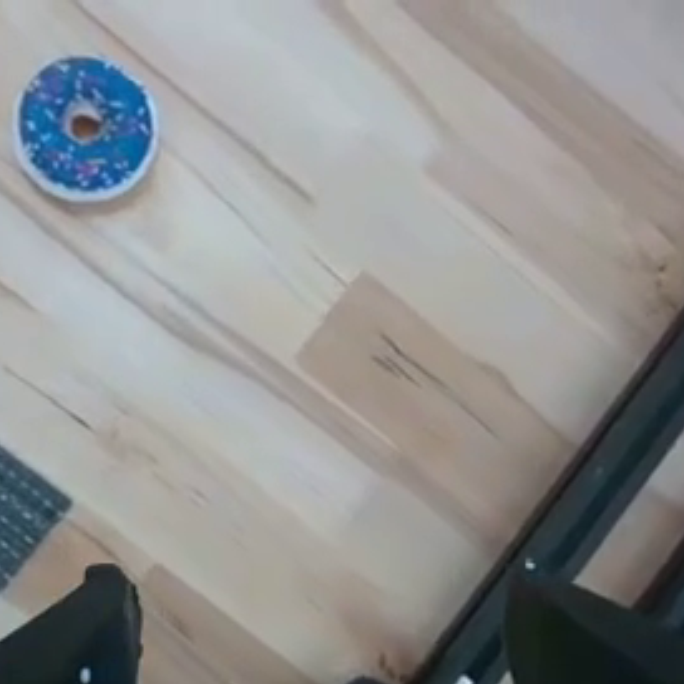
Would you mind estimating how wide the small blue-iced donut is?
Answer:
0.047 m.
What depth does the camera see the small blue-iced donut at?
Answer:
0.279 m.
